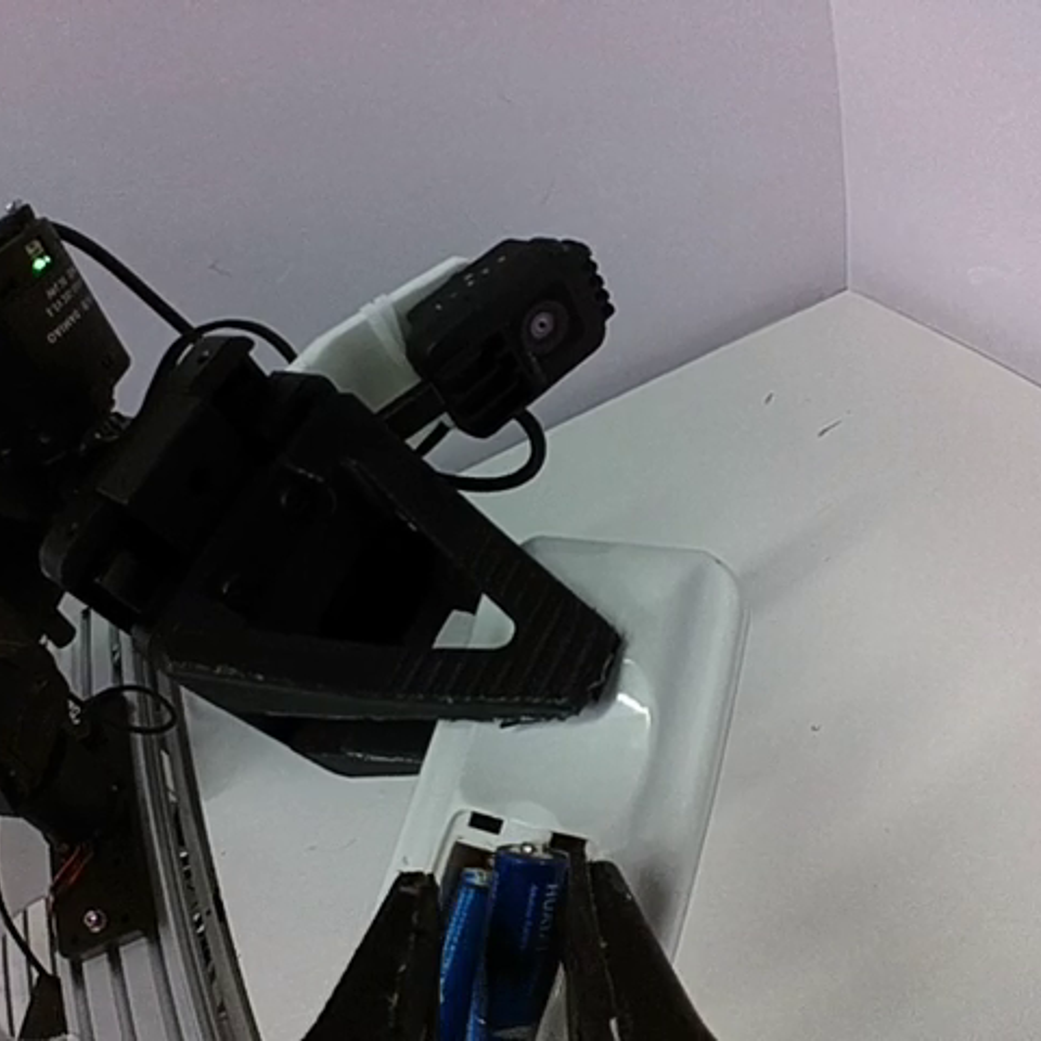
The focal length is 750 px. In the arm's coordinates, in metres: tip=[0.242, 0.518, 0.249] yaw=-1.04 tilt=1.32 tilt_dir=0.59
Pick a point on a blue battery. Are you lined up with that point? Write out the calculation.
Blue battery: pixel (463, 955)
Where the gripper would land if it went straight down: (509, 906)
Gap right in the image ≈ -0.008 m
Gap up in the image ≈ -0.007 m
Image right, in the arm's axes = (cos(yaw), sin(yaw)) = (cos(-1.04), sin(-1.04)) = (0.506, -0.862)
Image up, in the arm's axes = (-sin(yaw), cos(yaw)) = (0.862, 0.506)
Move = gap right * image right + gap up * image up = -0.008 * (0.506, -0.862) + (-0.007) * (0.862, 0.506) = (-0.010, 0.003) m
New position = tip + move = (0.242, 0.518) + (-0.010, 0.003) = (0.232, 0.521) m
Distance to move = sqrt((-0.010)^2 + 0.003^2) = 0.010 m
Lined up (within 0.02 m)? 0.010 < 0.02, so yes
